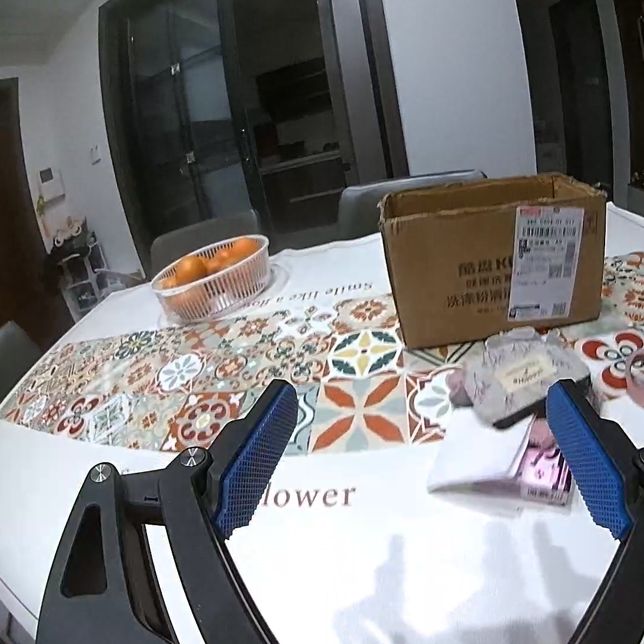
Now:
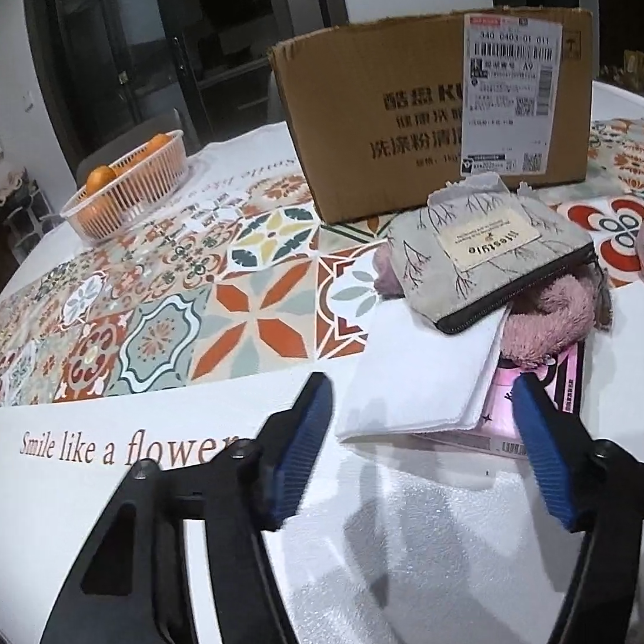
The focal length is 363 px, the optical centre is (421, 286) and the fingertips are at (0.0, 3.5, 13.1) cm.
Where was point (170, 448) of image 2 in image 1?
[296, 494]
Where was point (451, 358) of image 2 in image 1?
[501, 442]
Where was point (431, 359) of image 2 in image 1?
[489, 443]
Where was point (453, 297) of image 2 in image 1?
[503, 409]
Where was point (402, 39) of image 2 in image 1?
[474, 225]
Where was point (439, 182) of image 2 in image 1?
[493, 326]
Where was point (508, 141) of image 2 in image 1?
[542, 295]
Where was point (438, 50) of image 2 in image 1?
[497, 234]
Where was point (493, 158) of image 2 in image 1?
[531, 307]
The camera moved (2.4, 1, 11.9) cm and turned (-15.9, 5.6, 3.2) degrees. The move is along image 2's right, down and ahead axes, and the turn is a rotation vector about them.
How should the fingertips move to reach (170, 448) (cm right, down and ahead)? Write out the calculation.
In image 1: (296, 494)
Lens distortion: too large to triangulate
Depth ~ 15.4 cm
Right of the camera ~ -14.3 cm
Down from the camera ~ 9.2 cm
From the fingertips = (right, down, depth) - fingertips = (-14.3, 9.2, 15.4) - (0.0, 3.5, 13.1) = (-14.3, 5.7, 2.3) cm
Between the fingers? no
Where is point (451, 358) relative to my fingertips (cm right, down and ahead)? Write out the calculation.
In image 1: (501, 442)
Lens distortion: too large to triangulate
Depth ~ 14.1 cm
Right of the camera = (x - centre x) * depth / focal length = (451 - 421) * 14.1 / 363 = 1.2 cm
Down from the camera = (y - centre y) * depth / focal length = (358 - 286) * 14.1 / 363 = 2.8 cm
From the fingertips = (right, down, depth) - fingertips = (1.2, 2.8, 14.1) - (0.0, 3.5, 13.1) = (1.2, -0.7, 1.0) cm
Between the fingers? maybe
